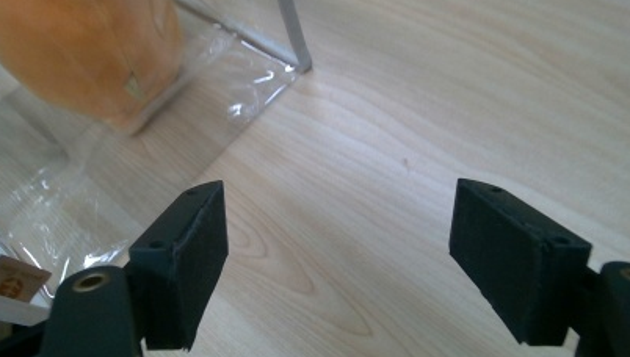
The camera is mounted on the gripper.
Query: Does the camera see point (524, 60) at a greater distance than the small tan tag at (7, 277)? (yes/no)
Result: Yes
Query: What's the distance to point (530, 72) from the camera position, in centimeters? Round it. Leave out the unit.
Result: 24
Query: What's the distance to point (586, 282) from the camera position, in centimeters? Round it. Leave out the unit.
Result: 7
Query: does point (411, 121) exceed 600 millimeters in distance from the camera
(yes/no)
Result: No
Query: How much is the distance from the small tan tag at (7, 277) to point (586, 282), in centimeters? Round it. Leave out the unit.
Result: 24
